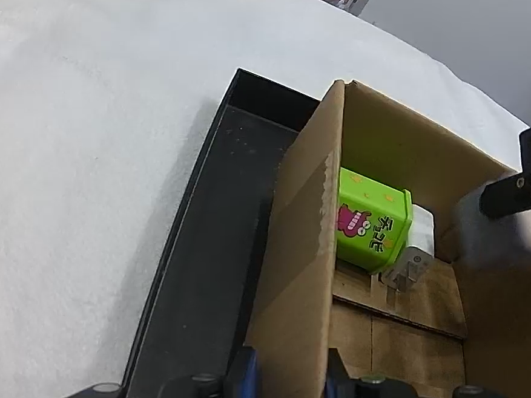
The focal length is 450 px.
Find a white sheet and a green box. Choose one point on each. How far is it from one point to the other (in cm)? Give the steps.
White sheet: pixel (7, 138), depth ~ 24.4 cm
Green box: pixel (373, 220), depth ~ 24.5 cm
Difference across the image ~ 23.4 cm
Depth difference = 24.5 - 24.4 = 0.1 cm
Distance = sqrt(difference across the image**2 + depth difference**2) = sqrt(23.4**2 + 0.1**2) = 23.4 cm
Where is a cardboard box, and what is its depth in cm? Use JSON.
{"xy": [508, 332], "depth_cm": 24.0}
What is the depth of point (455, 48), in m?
1.432
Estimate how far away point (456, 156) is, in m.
0.257
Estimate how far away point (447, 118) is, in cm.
52.8
